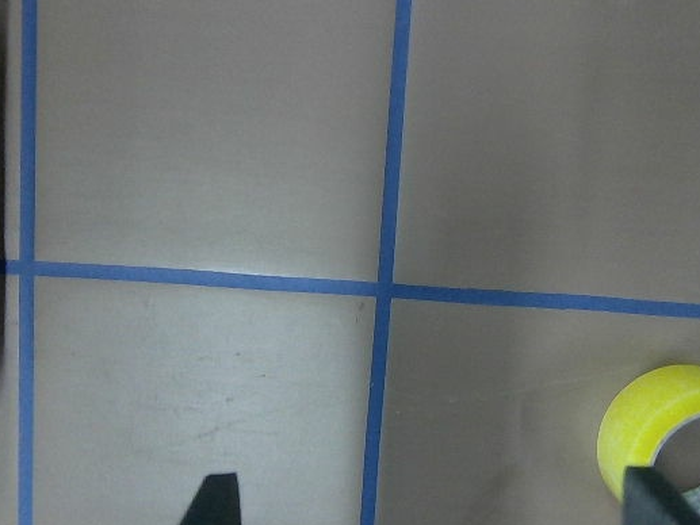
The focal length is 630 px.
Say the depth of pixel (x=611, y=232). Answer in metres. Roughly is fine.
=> 0.41 metres
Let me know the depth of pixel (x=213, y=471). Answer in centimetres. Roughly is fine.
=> 44 centimetres
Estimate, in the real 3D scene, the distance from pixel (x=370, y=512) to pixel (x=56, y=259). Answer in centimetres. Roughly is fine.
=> 28 centimetres
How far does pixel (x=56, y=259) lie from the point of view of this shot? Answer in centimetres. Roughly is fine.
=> 43 centimetres
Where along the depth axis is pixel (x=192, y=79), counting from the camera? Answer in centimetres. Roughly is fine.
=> 41 centimetres
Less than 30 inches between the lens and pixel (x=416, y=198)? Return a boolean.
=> True
